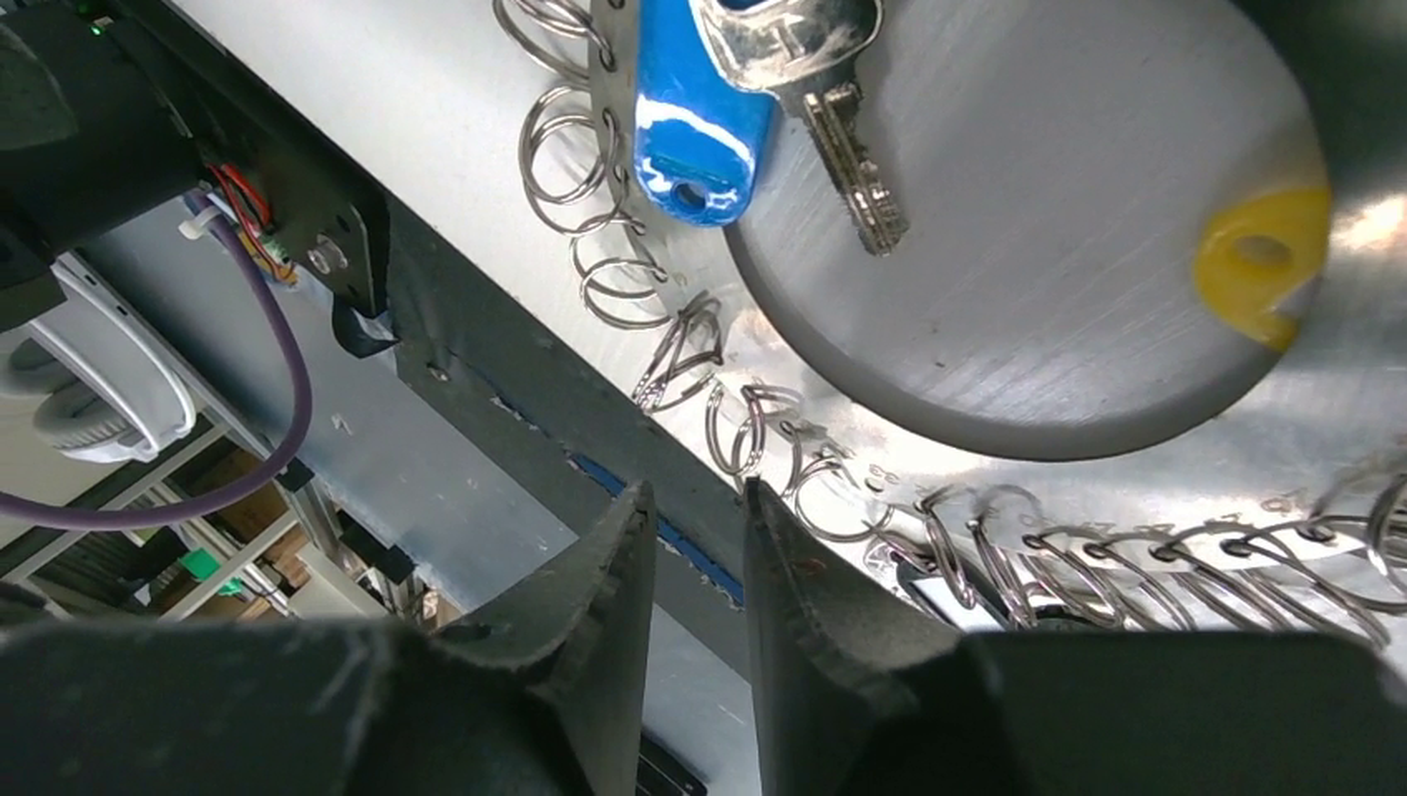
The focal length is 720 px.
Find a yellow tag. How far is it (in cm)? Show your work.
Position in the image: (1263, 252)
Edges: (1232, 328), (1285, 193)
Size in the image = √((1285 − 1232)² + (328 − 193)²) = 145 px
True size ≈ 1.8 cm
Distance = focal length × true size ÷ size in the image = 720 × 1.8 ÷ 145 = 8.9 cm
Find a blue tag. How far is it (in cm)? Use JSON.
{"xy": [701, 120], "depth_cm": 10.6}
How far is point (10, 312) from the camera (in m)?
0.223
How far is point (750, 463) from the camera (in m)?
0.183
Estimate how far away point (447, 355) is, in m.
0.260
